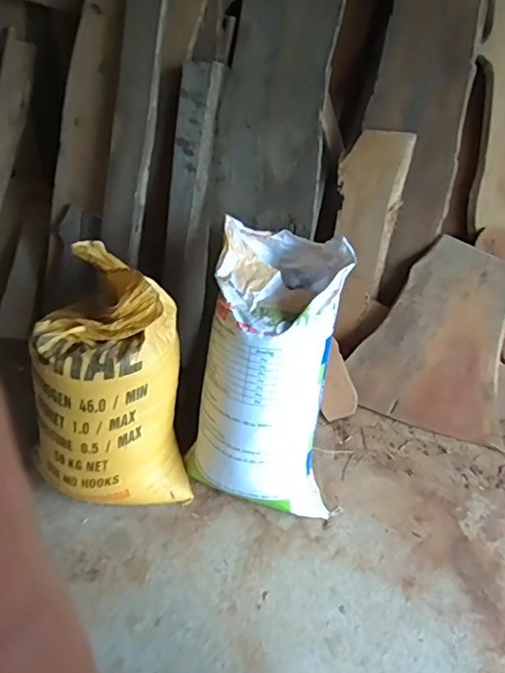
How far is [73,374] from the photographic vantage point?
1.195 meters

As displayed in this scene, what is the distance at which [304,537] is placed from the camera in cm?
151.5

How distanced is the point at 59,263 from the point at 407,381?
135.7 centimetres

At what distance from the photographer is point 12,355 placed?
1.856 m

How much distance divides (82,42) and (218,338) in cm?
118.0

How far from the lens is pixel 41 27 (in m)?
1.878

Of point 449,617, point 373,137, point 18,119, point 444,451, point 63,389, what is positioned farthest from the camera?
point 18,119

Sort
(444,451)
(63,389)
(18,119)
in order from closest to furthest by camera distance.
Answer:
(63,389) < (444,451) < (18,119)

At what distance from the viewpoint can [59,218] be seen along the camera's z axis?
1873 millimetres

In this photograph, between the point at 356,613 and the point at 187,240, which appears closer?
the point at 356,613

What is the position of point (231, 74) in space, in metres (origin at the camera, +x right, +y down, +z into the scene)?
(-0.063, -0.789, 1.506)

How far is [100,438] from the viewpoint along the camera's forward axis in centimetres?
128.6

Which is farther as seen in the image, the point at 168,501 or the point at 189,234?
the point at 189,234

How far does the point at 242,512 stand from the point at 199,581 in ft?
0.724

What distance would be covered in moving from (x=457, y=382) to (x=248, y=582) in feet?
3.049

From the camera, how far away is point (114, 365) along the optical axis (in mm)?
1203

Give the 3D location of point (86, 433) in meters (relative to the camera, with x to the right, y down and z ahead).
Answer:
(-0.414, 0.241, 1.278)

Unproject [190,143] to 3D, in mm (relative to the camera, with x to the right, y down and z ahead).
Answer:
(-199, -623, 1625)

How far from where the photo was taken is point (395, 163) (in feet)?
5.178

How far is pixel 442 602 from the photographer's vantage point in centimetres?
138.4

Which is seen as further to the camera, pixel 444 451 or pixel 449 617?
pixel 444 451

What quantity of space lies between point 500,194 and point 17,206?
1852 mm

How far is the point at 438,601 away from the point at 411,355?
74.1cm
